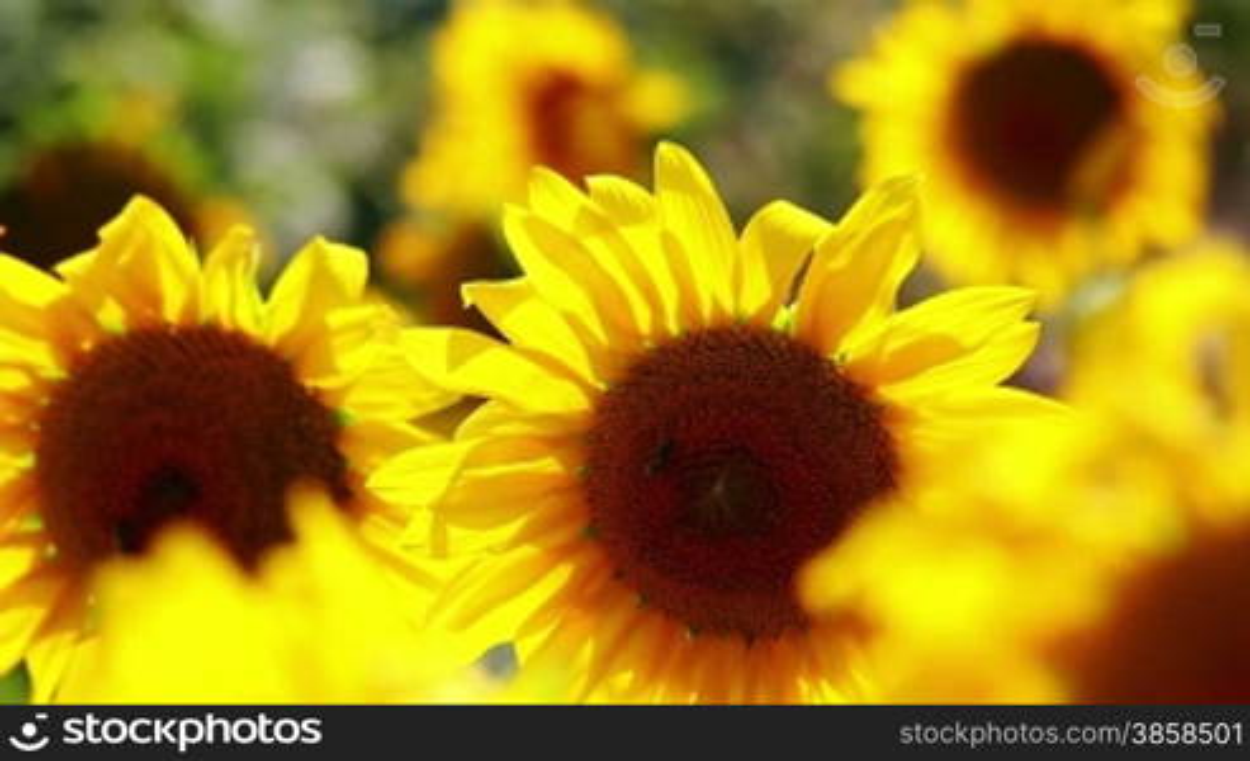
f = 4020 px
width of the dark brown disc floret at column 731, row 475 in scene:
3.2 inches
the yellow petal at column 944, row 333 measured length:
2.0 inches
